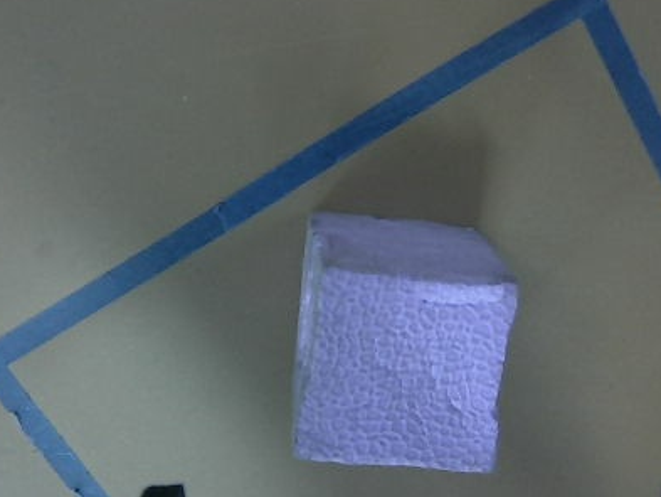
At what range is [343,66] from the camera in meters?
0.254

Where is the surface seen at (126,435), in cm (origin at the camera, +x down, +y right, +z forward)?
(6.8, -7.4, 28.9)

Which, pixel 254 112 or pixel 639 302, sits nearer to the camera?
pixel 254 112

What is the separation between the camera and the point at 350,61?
0.254 metres

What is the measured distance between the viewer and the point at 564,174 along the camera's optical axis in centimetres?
26.6

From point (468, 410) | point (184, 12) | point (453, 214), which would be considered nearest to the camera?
point (468, 410)

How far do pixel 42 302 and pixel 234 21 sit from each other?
117mm

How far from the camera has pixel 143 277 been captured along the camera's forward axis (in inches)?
10.71

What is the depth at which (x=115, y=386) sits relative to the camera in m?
0.283

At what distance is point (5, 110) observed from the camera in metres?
0.256

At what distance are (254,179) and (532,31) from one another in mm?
105

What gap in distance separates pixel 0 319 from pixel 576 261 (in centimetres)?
20.2

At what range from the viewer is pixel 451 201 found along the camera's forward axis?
267mm

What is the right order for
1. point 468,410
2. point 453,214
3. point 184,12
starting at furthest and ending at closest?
point 453,214 > point 184,12 > point 468,410

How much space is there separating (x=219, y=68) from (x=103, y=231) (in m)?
0.068

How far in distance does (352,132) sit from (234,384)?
0.329 ft

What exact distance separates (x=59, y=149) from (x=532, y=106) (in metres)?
0.158

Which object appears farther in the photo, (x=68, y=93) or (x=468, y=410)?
(x=68, y=93)

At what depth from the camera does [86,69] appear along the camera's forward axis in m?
0.253

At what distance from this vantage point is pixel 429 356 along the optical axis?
0.706 ft

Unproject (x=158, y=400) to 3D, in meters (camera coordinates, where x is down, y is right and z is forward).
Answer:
(0.054, -0.062, 0.285)

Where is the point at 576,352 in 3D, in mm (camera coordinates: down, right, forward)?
(38, 90, 284)

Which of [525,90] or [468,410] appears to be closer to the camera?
[468,410]
